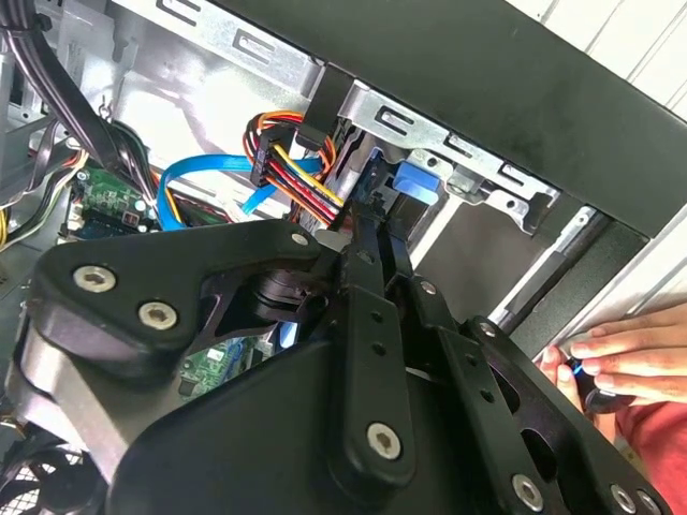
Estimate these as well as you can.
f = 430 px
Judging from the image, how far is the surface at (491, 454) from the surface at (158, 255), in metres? About 0.069 m.
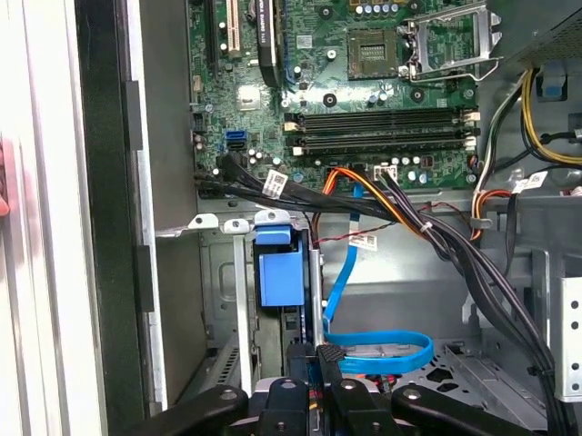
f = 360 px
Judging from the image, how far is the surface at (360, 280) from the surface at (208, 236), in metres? About 0.147 m.
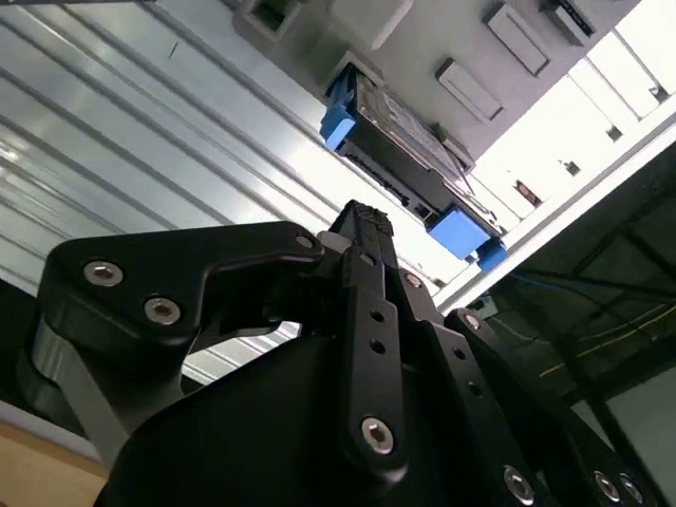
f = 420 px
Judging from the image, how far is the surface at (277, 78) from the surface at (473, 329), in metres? About 0.281 m.
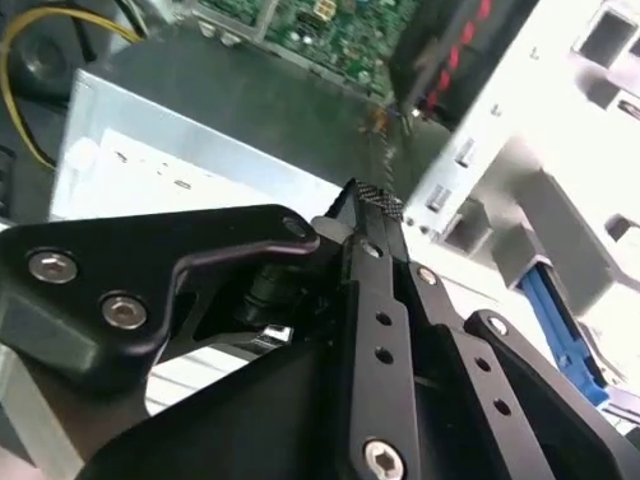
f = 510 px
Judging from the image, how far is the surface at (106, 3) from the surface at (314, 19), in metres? About 0.133 m.
